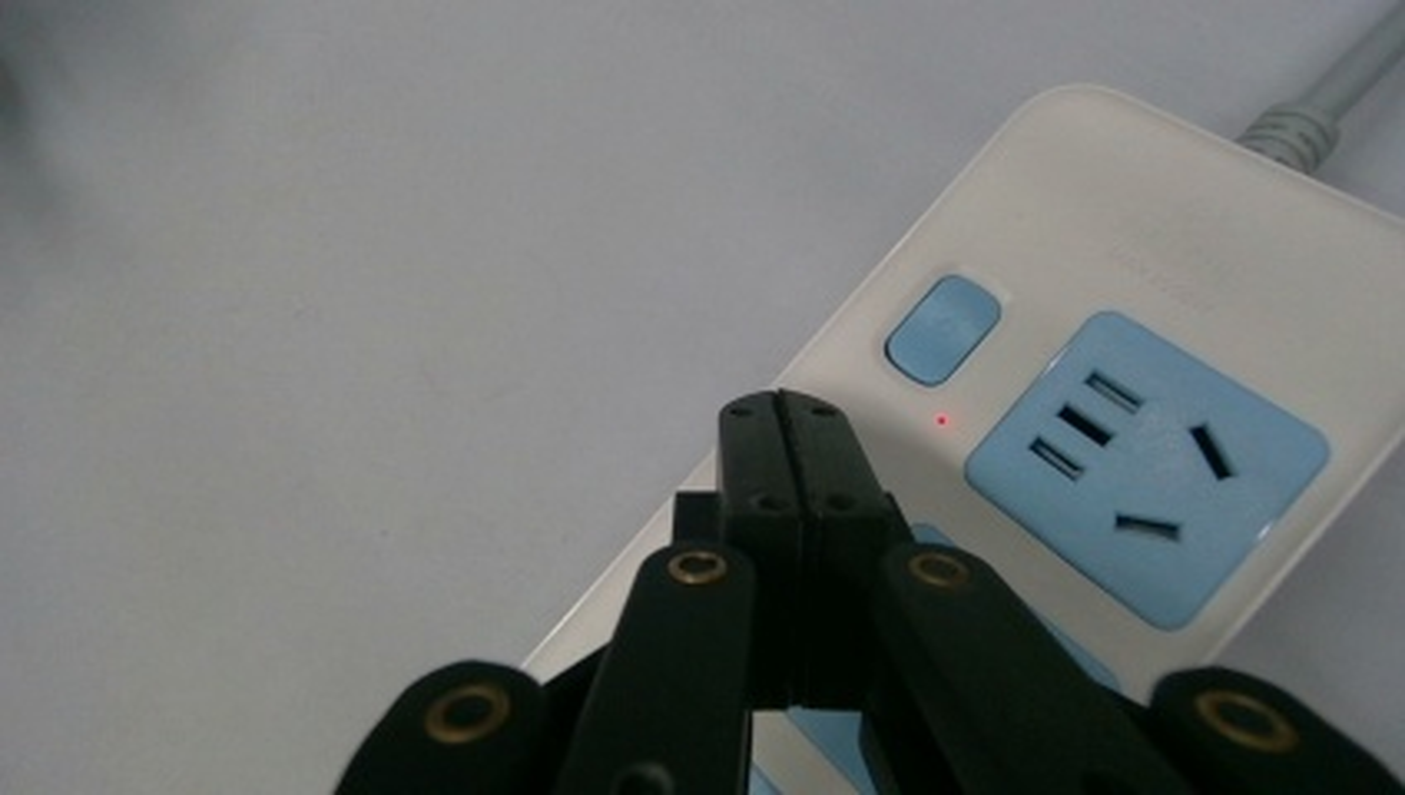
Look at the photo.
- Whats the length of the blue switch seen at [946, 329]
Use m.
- 0.018m
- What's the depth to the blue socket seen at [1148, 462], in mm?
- 97mm
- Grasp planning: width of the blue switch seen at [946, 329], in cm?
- 1.1cm
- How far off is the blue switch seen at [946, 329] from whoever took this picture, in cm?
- 11.1cm
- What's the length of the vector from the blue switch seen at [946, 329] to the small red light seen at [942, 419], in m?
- 0.014m
